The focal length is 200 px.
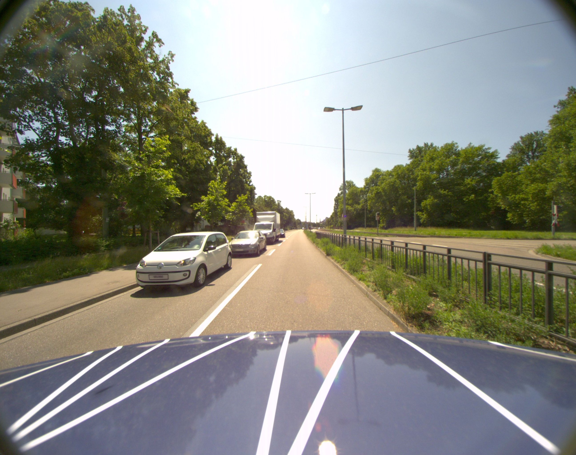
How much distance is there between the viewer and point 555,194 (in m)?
29.2

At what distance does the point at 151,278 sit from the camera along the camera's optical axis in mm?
4885

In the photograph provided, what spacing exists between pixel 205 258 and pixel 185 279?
3.38 ft

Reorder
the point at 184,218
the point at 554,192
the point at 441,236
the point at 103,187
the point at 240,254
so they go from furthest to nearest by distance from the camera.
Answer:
the point at 554,192 > the point at 441,236 > the point at 184,218 > the point at 103,187 > the point at 240,254

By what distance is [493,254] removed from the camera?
11.3 m

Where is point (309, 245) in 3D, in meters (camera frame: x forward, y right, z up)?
(18.14, 1.80, -1.39)

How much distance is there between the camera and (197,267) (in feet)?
17.5

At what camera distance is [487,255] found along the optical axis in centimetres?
1112

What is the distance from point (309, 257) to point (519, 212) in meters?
46.1

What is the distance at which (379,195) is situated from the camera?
65614 mm

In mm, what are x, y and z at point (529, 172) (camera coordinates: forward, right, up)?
(34097, 40463, 9600)

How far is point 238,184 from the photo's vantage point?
36.3 meters

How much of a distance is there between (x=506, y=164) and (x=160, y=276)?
255 ft

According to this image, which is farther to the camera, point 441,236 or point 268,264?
point 441,236

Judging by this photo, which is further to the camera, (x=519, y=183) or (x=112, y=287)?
(x=519, y=183)

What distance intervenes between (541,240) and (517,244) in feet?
17.5

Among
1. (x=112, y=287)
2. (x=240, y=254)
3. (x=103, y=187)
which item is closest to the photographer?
(x=112, y=287)

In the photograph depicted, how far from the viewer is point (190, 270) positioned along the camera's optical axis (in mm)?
5367

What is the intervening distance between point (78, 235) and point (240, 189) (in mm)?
25879

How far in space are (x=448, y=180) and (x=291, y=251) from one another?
56.5 metres

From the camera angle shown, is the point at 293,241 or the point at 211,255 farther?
the point at 293,241

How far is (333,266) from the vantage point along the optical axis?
791 cm

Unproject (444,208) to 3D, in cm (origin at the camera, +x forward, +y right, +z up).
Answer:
(5475, 4211, 587)
